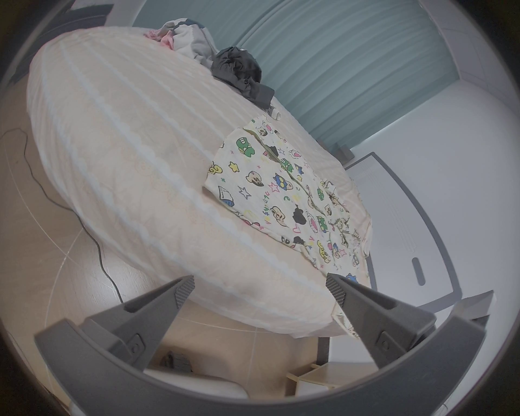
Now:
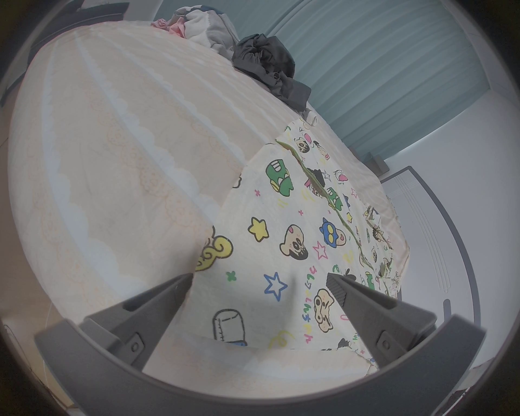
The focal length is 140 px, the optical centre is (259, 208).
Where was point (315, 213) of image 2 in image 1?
[269, 169]
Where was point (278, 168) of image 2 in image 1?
[243, 142]
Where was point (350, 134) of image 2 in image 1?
[318, 127]
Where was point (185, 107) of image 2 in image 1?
[189, 108]
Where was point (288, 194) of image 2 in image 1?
[250, 156]
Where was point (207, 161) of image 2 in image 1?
[205, 136]
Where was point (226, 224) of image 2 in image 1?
[217, 161]
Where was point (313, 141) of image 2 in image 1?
[273, 130]
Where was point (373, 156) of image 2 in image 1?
[340, 146]
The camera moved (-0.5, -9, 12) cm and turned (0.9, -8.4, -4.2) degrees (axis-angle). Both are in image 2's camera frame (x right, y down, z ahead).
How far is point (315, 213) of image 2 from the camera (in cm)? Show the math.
In image 1: (269, 169)
Lens distortion: small
With the camera's turn undone = (269, 169) rotated by (-0.9, 8.4, 4.2) degrees = (293, 172)
Parallax in y = 172 - 213 = -41 px
Pixels from centre = 172 - 208 = -36 px
Depth = (focal length · move down - pixels from centre · move ahead) / parallax = (140 · (-9) - (-36) · 12) / (-41) = (-1260 - (-432)) / (-41) = -828 / (-41) = 20.2 cm
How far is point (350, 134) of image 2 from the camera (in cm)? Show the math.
In image 1: (318, 127)
Lens distortion: too large to triangulate
Depth by eye ≈ 125.1 cm
